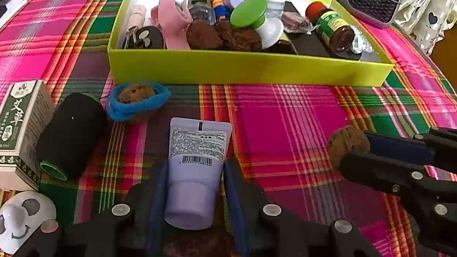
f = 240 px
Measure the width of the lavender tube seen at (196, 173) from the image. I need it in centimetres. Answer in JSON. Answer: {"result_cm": 2.5}
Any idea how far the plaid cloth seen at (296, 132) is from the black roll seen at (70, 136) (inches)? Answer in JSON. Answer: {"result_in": 6.0}
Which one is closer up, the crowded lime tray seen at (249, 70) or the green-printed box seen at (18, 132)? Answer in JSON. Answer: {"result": "green-printed box"}
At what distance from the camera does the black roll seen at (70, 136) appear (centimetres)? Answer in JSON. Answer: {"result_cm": 11.8}
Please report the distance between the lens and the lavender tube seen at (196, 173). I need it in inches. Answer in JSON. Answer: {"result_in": 4.3}
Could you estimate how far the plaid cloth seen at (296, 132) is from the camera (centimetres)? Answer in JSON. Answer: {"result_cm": 16.5}
